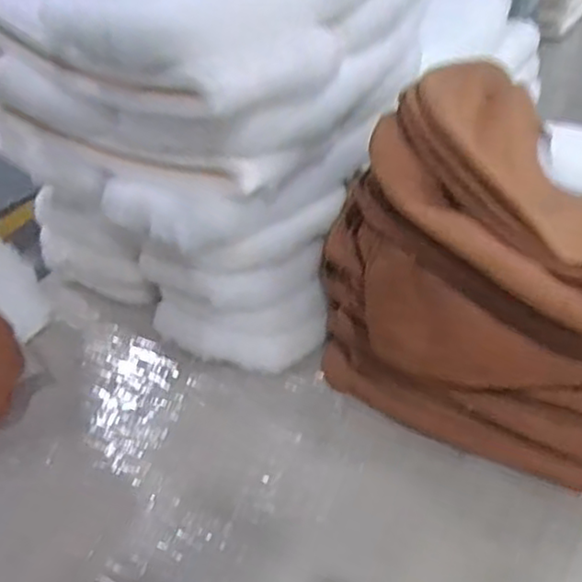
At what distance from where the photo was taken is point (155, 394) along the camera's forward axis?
973 mm

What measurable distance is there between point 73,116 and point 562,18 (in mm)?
1199

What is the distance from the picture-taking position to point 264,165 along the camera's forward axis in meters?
0.773

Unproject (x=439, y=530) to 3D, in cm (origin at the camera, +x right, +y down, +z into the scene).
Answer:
(16.4, 26.3, 72.1)

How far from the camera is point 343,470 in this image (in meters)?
0.812

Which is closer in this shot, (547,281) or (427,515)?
(547,281)

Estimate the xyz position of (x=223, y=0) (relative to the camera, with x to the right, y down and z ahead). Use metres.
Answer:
(-0.076, -0.331, 0.824)

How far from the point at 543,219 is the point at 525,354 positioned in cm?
17.8

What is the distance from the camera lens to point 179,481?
0.802 metres

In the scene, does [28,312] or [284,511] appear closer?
[284,511]

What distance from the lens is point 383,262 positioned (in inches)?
29.49

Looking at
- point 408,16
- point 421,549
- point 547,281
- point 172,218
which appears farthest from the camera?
point 408,16

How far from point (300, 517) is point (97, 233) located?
0.503m

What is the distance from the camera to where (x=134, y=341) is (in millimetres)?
1026

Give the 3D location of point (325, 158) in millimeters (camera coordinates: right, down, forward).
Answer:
(45, -165, 878)

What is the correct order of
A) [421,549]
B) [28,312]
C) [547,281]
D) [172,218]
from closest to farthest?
[547,281], [421,549], [172,218], [28,312]

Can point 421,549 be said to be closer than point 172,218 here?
Yes

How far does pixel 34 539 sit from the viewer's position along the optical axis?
0.751 m

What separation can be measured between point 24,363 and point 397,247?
0.478 meters

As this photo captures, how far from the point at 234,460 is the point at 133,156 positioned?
1.250 feet

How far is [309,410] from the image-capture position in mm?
876

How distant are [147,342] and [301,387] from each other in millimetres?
267

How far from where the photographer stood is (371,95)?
914mm
